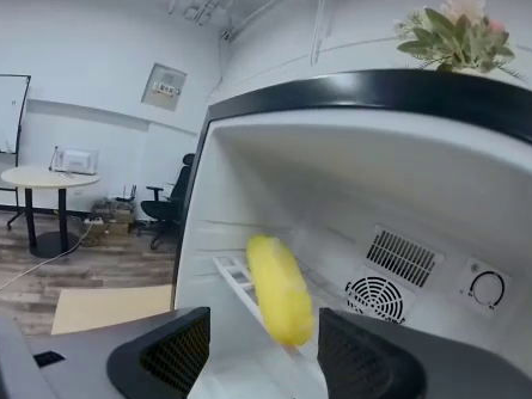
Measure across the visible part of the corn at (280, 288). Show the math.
Actual size ~ 4.0 cm
Edges: (256, 297), (303, 281)
Size in the image = sqrt((303 - 256)**2 + (297 - 281)**2) = 50 px
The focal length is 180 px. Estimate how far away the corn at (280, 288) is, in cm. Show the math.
Depth = focal length * actual size / size in the image = 180 * 4.0 / 50 = 14.4 cm
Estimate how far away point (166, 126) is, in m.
2.194
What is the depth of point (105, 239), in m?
1.771
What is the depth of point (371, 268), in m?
0.230
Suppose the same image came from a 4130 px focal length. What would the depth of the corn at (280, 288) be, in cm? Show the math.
Depth = focal length * actual size / size in the image = 4130 * 4.0 / 50 = 330.4 cm
